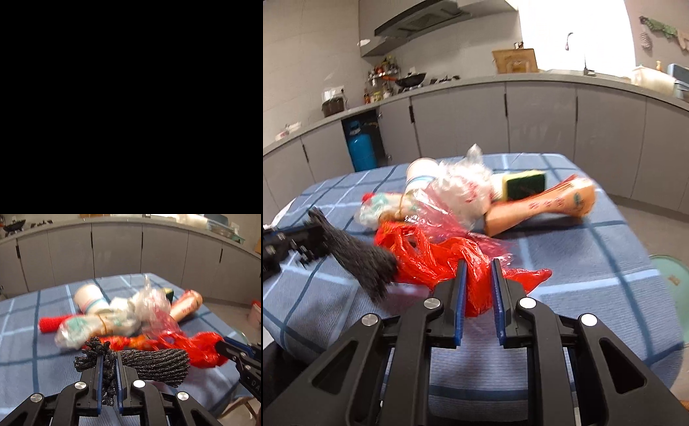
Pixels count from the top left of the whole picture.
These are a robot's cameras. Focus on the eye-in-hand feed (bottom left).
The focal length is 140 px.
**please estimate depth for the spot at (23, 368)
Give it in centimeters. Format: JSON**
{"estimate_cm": 19.8}

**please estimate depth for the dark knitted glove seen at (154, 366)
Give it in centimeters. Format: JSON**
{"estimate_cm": 12.9}

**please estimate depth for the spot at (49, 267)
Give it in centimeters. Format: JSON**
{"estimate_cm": 117.6}

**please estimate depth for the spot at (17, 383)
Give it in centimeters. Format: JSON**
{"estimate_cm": 17.1}

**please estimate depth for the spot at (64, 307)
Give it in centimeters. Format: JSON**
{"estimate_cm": 36.1}

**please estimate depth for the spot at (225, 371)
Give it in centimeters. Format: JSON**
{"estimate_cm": 23.0}

